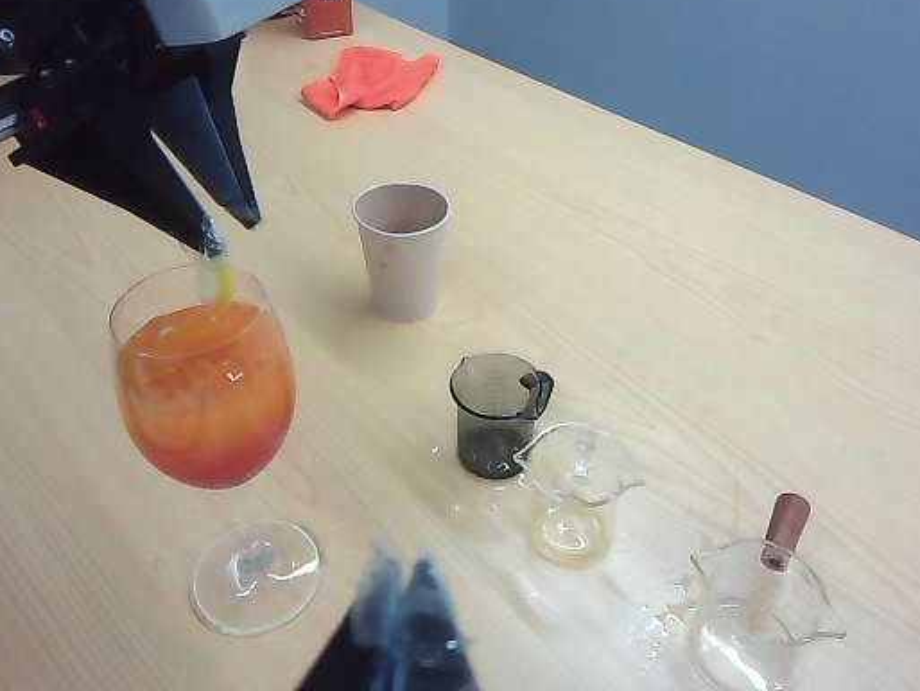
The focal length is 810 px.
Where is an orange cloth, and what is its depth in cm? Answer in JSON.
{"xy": [372, 76], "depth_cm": 99.3}
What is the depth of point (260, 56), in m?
1.095
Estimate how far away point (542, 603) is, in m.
0.462
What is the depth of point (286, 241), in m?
0.746
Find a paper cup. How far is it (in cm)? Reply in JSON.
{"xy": [399, 216], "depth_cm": 66.4}
